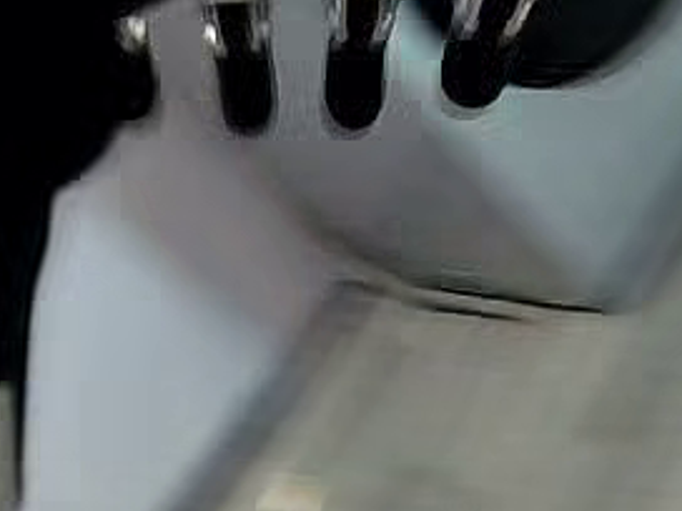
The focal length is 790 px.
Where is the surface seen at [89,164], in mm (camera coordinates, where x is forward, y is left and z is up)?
(103, 33, 12)

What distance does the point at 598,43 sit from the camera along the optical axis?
84.0cm

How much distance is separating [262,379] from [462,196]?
55.0cm

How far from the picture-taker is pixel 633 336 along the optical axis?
0.862 meters

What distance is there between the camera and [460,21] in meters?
0.154

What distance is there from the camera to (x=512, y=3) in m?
0.145

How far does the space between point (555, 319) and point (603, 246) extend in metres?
0.109

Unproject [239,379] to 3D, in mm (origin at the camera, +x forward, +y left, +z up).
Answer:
(1235, 162, -198)

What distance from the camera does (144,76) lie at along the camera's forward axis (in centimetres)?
11.1

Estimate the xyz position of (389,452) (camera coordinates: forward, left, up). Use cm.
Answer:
(98.3, -6.0, -24.7)

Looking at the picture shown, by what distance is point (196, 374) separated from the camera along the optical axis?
3.940 ft

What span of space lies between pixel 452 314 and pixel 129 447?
522 millimetres

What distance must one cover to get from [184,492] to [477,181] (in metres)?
0.714

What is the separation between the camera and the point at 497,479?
854mm

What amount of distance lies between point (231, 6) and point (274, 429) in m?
1.085

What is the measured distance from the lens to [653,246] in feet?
3.024

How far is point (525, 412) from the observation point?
2.906 ft

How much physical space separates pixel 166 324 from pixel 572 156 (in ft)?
2.070
